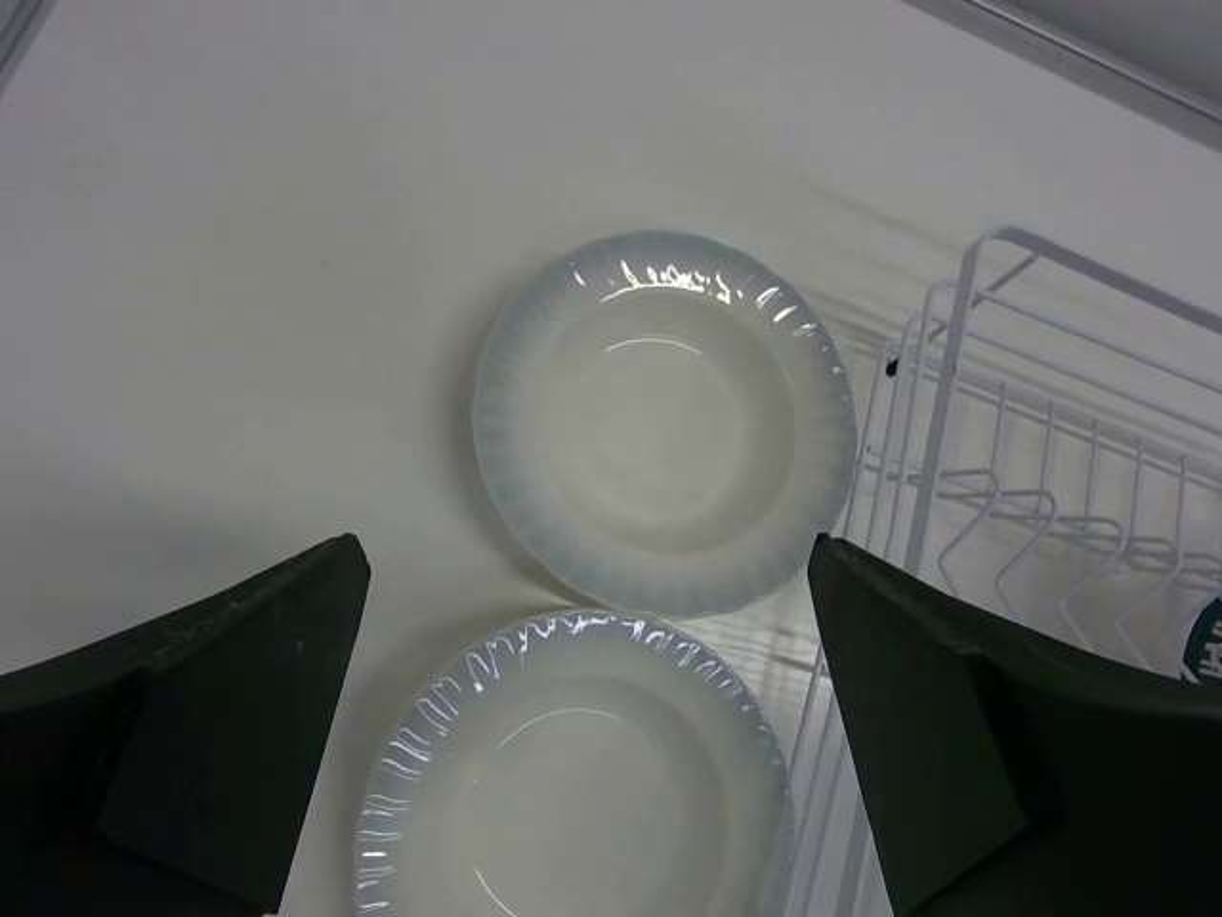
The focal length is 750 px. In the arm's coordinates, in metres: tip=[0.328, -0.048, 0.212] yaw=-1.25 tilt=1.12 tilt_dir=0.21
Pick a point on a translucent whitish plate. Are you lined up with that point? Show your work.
Translucent whitish plate: pixel (669, 428)
Going straight down, the gripper lands at: (496, 602)
Error right in the picture ≈ 0.080 m
Error up in the picture ≈ 0.084 m
Picture right, in the arm's axes = (cos(yaw), sin(yaw)) = (cos(-1.25), sin(-1.25)) = (0.315, -0.949)
Picture up, in the arm's axes = (-sin(yaw), cos(yaw)) = (0.949, 0.315)
Move = error right × picture right + error up × picture up = 0.080 × (0.315, -0.949) + 0.084 × (0.949, 0.315) = (0.105, -0.049) m
New position = tip + move = (0.328, -0.048) + (0.105, -0.049) = (0.433, -0.097) m
Distance to move = √(0.105² + (-0.049)²) = 0.116 m
Lined up (within 0.02 m)? 0.116 ≥ 0.02, so no
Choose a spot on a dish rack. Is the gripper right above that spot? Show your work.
Dish rack: pixel (1037, 476)
Going straight down, the gripper lands at: (496, 602)
Error right in the picture ≈ 0.296 m
Error up in the picture ≈ 0.070 m
Picture right, in the arm's axes = (cos(yaw), sin(yaw)) = (cos(-1.25), sin(-1.25)) = (0.315, -0.949)
Picture up, in the arm's axes = (-sin(yaw), cos(yaw)) = (0.949, 0.315)
Move = error right × picture right + error up × picture up = 0.296 × (0.315, -0.949) + 0.070 × (0.949, 0.315) = (0.160, -0.259) m
New position = tip + move = (0.328, -0.048) + (0.160, -0.259) = (0.488, -0.307) m
Distance to move = √(0.160² + (-0.259)²) = 0.304 m
Lined up (within 0.02 m)? 0.304 ≥ 0.02, so no
